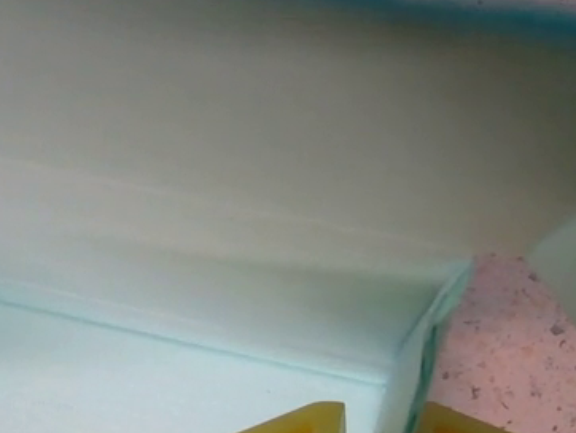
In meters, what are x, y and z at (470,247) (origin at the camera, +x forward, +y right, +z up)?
(0.220, 0.066, -0.011)

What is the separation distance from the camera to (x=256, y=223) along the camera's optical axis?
0.232 metres

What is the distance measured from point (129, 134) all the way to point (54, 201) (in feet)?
0.121

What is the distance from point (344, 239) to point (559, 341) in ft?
0.266

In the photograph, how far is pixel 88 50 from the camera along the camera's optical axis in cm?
26.2

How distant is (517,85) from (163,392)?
169 mm

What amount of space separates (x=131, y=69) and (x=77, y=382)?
4.82 inches

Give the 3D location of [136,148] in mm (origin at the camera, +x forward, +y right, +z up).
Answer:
(246, -57, 26)

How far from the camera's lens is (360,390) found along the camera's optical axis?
19.3 cm

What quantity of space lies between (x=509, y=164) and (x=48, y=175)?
17.3 cm

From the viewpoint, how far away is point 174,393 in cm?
20.2

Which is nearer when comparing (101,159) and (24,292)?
(24,292)

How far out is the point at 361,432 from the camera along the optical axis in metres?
0.183

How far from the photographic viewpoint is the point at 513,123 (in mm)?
228

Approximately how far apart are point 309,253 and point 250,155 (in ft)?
0.149

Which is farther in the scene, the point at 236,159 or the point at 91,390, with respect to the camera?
the point at 236,159

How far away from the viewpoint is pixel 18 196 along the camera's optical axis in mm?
241

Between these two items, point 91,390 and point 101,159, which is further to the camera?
point 101,159

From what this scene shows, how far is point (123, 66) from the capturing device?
0.258 metres

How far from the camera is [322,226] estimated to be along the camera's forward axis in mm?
229

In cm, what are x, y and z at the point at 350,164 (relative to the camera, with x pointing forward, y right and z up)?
(23.5, 2.4, 2.0)
